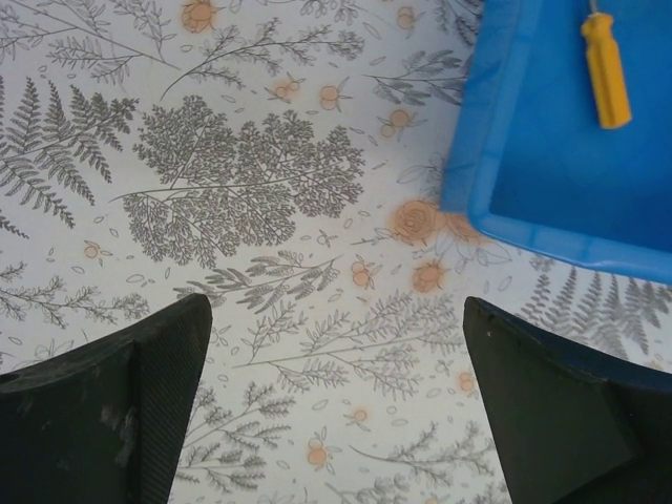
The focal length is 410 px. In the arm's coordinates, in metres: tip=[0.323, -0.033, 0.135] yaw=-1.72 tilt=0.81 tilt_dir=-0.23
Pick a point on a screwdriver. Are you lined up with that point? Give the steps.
Screwdriver: pixel (603, 53)
Going straight down, the gripper lands at: (322, 268)
Gap right in the picture ≈ 0.172 m
Gap up in the picture ≈ 0.134 m
Picture right, in the arm's axes = (cos(yaw), sin(yaw)) = (cos(-1.72), sin(-1.72)) = (-0.149, -0.989)
Picture up, in the arm's axes = (-sin(yaw), cos(yaw)) = (0.989, -0.149)
Move = gap right * picture right + gap up * picture up = 0.172 * (-0.149, -0.989) + 0.134 * (0.989, -0.149) = (0.107, -0.190) m
New position = tip + move = (0.323, -0.033) + (0.107, -0.190) = (0.430, -0.223) m
Length of the move = sqrt(0.107^2 + (-0.190)^2) = 0.218 m
Lined up (within 0.02 m)? 0.218 >= 0.02, so no
